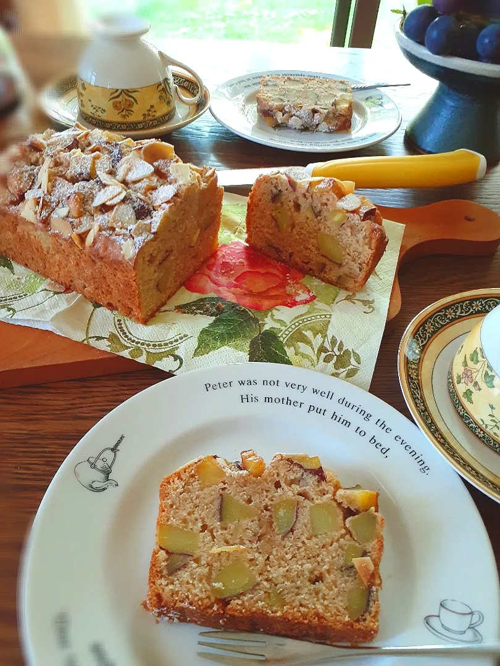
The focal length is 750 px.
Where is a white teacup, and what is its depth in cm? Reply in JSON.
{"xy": [128, 78], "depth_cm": 64.1}
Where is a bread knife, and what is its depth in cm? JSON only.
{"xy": [383, 169], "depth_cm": 63.6}
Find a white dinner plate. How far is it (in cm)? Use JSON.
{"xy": [257, 128], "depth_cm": 73.0}
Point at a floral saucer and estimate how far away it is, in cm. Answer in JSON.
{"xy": [68, 108], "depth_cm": 69.9}
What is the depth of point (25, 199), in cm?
56.9
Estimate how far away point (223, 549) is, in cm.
44.6
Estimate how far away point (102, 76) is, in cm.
63.8
